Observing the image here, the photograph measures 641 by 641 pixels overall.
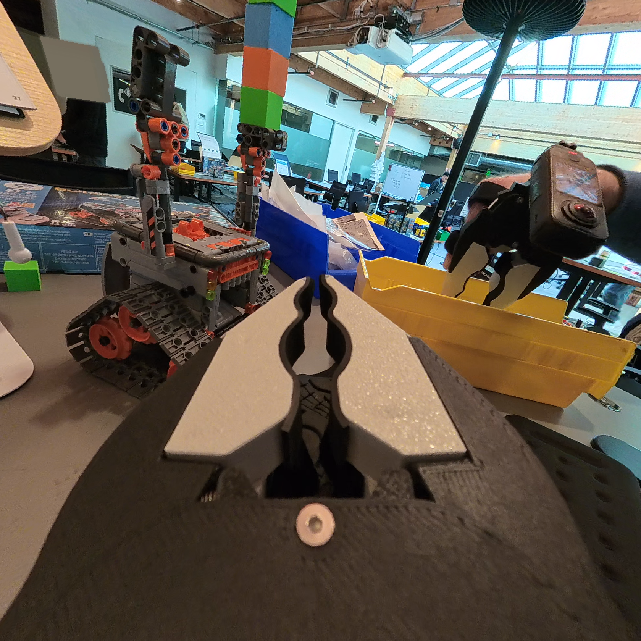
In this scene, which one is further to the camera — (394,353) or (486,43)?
(486,43)

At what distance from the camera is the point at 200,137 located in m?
4.13

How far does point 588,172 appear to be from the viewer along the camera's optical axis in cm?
24.3

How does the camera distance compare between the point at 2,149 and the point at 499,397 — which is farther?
the point at 499,397

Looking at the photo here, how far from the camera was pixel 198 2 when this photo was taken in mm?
4710

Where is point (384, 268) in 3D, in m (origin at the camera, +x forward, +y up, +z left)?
(0.389, 0.066, -0.080)

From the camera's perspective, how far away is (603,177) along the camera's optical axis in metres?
0.30

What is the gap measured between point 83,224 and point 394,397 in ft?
1.44

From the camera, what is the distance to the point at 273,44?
21.8 cm

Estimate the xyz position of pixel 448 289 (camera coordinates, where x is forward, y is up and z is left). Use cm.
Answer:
(34.9, 3.5, -14.4)

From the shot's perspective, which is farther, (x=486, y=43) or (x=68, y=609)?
(x=486, y=43)

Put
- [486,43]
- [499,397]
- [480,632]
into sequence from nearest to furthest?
[480,632] < [499,397] < [486,43]

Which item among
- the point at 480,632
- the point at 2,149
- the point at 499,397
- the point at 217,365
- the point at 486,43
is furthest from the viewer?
the point at 486,43

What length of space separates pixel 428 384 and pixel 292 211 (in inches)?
18.82

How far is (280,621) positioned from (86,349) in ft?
0.93

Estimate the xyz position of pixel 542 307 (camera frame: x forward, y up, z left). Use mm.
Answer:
(404, 18, -289)

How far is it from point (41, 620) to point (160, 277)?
0.700ft

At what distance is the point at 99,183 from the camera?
1089 millimetres

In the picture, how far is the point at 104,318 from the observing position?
0.24m

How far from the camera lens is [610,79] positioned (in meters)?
4.43

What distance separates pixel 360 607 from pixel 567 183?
0.965ft

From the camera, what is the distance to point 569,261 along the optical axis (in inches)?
83.98

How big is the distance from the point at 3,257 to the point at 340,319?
426 mm
